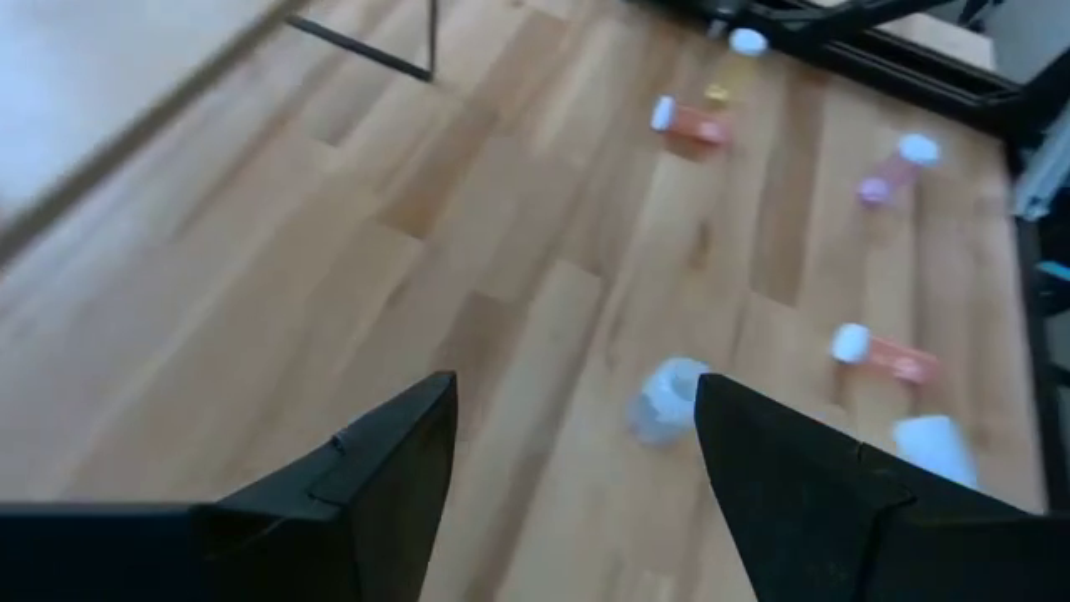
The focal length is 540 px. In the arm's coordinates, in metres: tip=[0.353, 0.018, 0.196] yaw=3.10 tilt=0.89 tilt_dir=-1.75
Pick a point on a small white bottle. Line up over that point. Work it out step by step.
Small white bottle: at (671, 402)
Going straight down, the gripper lands at: (493, 538)
Error right in the picture ≈ 0.086 m
Error up in the picture ≈ 0.062 m
Picture right, in the arm's axes = (cos(yaw), sin(yaw)) = (cos(3.10), sin(3.10)) = (-0.999, 0.042)
Picture up, in the arm's axes = (-sin(yaw), cos(yaw)) = (-0.042, -0.999)
Move = error right × picture right + error up × picture up = 0.086 × (-0.999, 0.042) + 0.062 × (-0.042, -0.999) = (-0.089, -0.058) m
New position = tip + move = (0.353, 0.018) + (-0.089, -0.058) = (0.264, -0.040) m
Distance to move = √((-0.089)² + (-0.058)²) = 0.106 m
Lined up before the move (within 0.02 m)? 0.106 ≥ 0.02, so no
